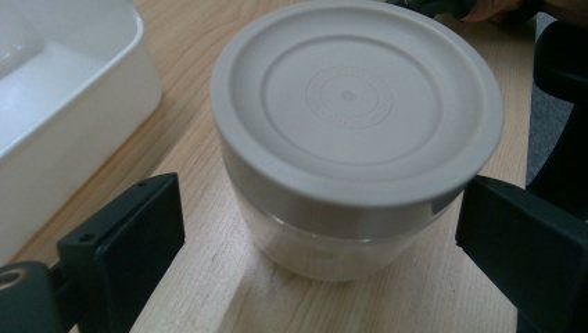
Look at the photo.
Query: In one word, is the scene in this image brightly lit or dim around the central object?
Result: Bright
Query: Let me know the depth of the pale grey lid @ [354, 132].
Result: I'd say 80 mm.
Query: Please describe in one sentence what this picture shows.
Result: A round, clear container with a pale grey lid stands on a light wood-grain surface between two black gripper fingers, with part of a white plastic bin visible at the left.
Query: How far away does the light wooden bench @ [210, 278] sit from the point where this was shot?
Result: Maybe 138 mm.
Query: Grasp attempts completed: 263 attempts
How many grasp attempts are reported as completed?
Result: 263 attempts
